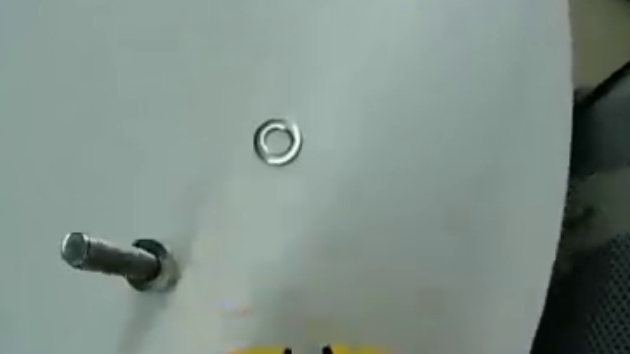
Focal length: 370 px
**What's the minimum gripper opening that fits around the washer? Answer in a sentence.**
In reality, the washer is 0.020 m wide.

**Seen from the camera, which is farther off, the stud or the washer? Answer in a sentence.**
Of the stud and the washer, the one with the larger depth is the washer.

**Tell me the distance from the viewpoint to the white table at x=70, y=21. Answer in a sentence.**
The camera is separated from the white table by 0.170 m.

